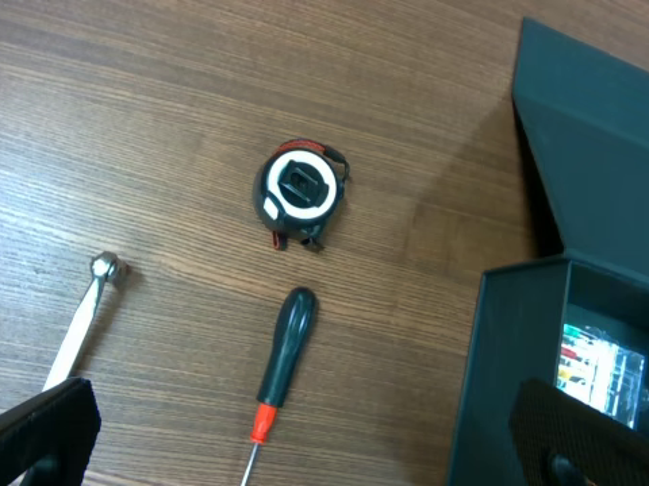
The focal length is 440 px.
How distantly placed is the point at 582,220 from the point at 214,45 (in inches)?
11.05

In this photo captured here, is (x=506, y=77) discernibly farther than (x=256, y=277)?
Yes

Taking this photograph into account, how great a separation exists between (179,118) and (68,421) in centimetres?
25.4

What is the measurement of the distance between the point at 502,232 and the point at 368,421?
0.588 feet

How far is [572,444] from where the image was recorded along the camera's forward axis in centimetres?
7.6

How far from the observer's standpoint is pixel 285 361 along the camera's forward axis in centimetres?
27.4

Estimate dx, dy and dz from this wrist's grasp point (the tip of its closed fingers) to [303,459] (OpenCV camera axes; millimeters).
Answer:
(-9, 106, 186)

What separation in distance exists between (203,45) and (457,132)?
8.17 inches

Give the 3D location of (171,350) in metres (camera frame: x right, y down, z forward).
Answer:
(-0.097, 0.068, 0.272)

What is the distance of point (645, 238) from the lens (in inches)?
12.14

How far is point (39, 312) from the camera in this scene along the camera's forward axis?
255 mm

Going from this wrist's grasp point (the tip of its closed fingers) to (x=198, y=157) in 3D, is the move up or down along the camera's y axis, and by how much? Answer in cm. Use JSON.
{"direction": "up", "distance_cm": 9.3}

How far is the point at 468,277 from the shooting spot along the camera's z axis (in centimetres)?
33.8

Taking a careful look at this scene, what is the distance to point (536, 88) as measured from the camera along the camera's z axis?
0.39 m

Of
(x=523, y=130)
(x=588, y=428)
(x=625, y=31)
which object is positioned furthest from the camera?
(x=625, y=31)

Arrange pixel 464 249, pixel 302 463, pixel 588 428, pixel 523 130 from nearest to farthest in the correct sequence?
pixel 588 428
pixel 302 463
pixel 464 249
pixel 523 130

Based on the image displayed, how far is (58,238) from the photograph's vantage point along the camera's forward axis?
0.27 metres

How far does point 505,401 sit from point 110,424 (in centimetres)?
24.2

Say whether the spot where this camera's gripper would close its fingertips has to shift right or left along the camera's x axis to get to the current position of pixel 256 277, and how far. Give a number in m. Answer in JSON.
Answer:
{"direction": "left", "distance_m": 0.041}

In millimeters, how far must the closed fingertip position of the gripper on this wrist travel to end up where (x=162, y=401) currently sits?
205

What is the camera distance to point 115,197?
279 millimetres

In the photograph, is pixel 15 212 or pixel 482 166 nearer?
pixel 15 212

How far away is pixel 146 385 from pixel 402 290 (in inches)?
7.19

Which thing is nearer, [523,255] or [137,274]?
[137,274]

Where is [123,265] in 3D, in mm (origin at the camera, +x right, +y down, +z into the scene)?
(-128, 14, 273)

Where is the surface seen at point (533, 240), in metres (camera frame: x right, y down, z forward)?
(0.168, -0.002, 0.360)

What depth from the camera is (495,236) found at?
350 millimetres
